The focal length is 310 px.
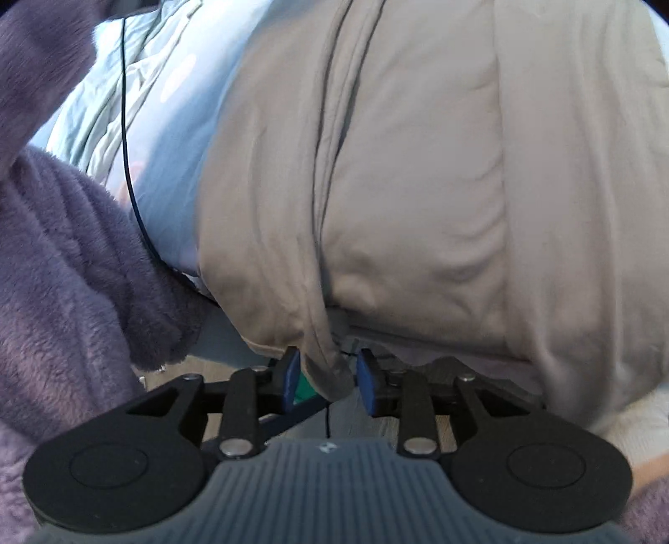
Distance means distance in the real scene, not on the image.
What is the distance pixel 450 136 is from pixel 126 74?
457 mm

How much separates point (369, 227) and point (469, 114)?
0.079 m

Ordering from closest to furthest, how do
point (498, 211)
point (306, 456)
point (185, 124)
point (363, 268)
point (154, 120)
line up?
1. point (306, 456)
2. point (498, 211)
3. point (363, 268)
4. point (185, 124)
5. point (154, 120)

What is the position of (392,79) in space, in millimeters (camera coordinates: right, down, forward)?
(35, -116, 150)

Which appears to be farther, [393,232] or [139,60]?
[139,60]

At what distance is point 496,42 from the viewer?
0.121 m

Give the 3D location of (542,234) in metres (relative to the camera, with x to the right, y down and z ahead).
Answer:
(0.089, -0.020, 0.109)

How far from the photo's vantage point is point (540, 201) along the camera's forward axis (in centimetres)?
11.0

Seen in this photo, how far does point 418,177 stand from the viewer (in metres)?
0.139

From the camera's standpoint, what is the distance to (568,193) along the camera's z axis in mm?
103

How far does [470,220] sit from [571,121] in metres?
0.077

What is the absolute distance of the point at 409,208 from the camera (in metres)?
0.138

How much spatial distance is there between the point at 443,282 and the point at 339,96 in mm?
119

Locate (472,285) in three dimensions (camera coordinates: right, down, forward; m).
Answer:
(0.062, 0.001, 0.128)

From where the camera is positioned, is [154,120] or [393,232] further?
[154,120]

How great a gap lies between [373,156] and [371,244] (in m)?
0.047

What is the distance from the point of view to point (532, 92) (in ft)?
0.364

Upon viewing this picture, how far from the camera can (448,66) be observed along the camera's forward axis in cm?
13.4

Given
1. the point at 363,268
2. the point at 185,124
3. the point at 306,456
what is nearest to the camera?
the point at 306,456

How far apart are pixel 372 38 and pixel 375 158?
0.098 m

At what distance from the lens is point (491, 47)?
0.402 feet

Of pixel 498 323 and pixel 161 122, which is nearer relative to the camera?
pixel 498 323

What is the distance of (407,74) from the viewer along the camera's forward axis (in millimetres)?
146
